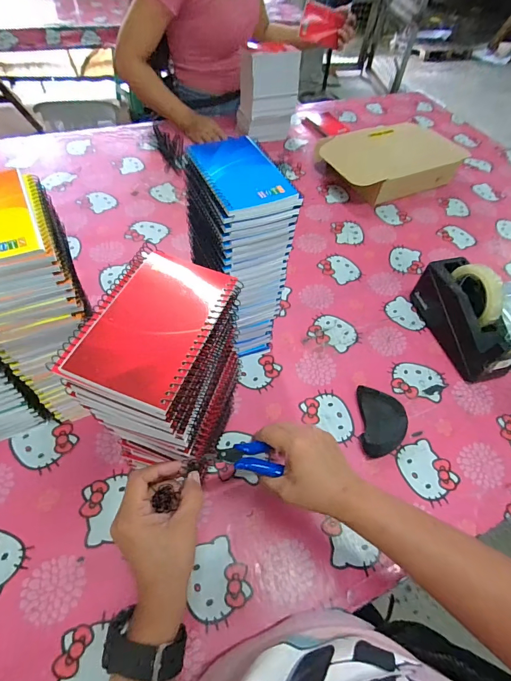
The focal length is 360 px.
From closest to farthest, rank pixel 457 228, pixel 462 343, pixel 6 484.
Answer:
pixel 6 484 → pixel 462 343 → pixel 457 228

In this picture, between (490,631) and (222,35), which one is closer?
(490,631)

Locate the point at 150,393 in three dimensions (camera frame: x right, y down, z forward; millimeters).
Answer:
(-73, 37, 250)

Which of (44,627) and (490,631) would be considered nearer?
(490,631)

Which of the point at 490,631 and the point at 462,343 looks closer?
the point at 490,631

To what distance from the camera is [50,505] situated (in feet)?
1.491

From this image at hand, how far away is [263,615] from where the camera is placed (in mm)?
407

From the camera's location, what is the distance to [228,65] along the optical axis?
3.340ft

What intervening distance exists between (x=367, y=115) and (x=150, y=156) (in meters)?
0.733

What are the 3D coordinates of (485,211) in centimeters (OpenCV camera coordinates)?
(57.8, -32.4, 90.4)

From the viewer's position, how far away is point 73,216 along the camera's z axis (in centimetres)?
78.2

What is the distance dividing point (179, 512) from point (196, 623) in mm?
184

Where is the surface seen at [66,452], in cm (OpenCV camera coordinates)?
(-25.9, 15.4, 49.2)

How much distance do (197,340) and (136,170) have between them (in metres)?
0.805

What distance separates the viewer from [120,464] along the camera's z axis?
488mm

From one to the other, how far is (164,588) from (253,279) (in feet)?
1.099

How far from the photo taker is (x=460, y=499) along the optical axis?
1.617 feet

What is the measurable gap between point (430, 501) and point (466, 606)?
0.677 feet

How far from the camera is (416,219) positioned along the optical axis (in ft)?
2.844

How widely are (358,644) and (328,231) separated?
2.356 ft

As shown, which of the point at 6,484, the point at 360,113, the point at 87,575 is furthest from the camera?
the point at 360,113

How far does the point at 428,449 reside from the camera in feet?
1.743

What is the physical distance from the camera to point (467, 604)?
0.293 metres
